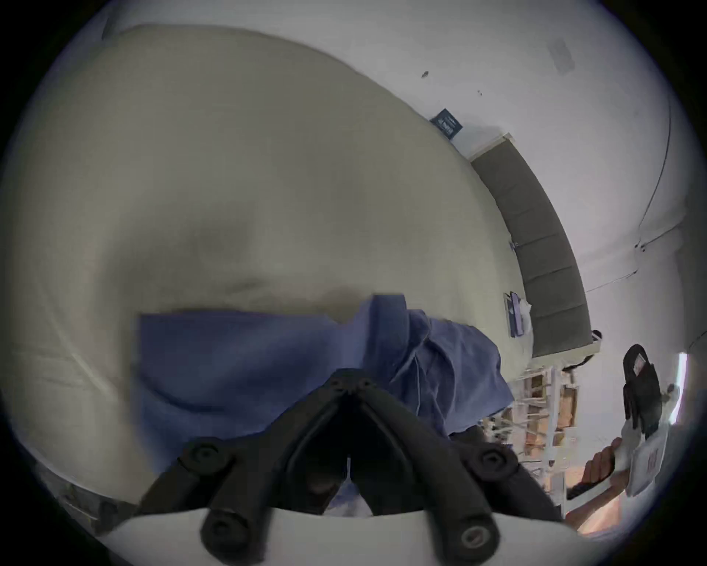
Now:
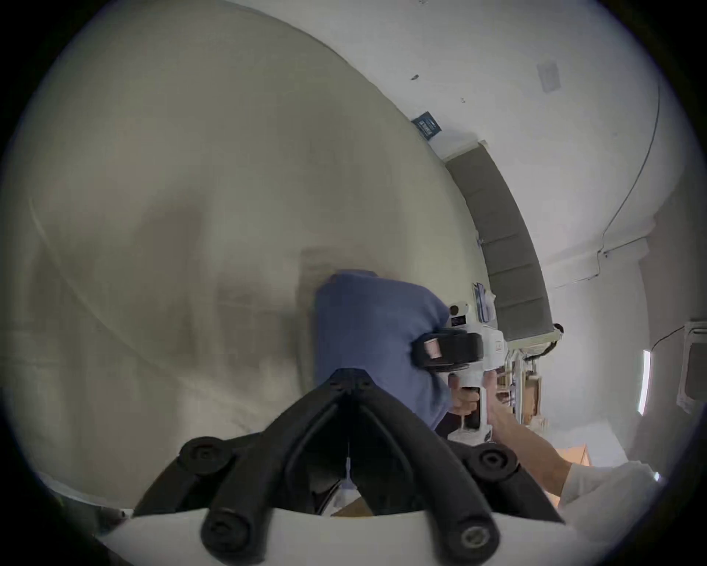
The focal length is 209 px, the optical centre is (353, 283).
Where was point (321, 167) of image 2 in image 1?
[294, 178]
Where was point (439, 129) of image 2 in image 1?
[460, 127]
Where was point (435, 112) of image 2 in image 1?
[452, 109]
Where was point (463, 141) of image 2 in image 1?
[487, 136]
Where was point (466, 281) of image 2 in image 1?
[497, 290]
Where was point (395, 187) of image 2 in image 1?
[401, 190]
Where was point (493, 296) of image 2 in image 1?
[528, 306]
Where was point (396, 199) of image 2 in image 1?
[401, 204]
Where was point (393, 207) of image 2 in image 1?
[395, 214]
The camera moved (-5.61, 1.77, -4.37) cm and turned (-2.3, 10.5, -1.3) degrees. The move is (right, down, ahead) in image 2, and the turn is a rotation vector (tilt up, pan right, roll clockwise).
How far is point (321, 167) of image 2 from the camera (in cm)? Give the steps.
Match in image 1: (294, 178)
Lens distortion: too large to triangulate
Depth ~ 22.2 cm
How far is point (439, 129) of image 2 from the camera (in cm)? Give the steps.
Match in image 1: (460, 127)
Lens distortion: too large to triangulate
Depth ~ 94.4 cm
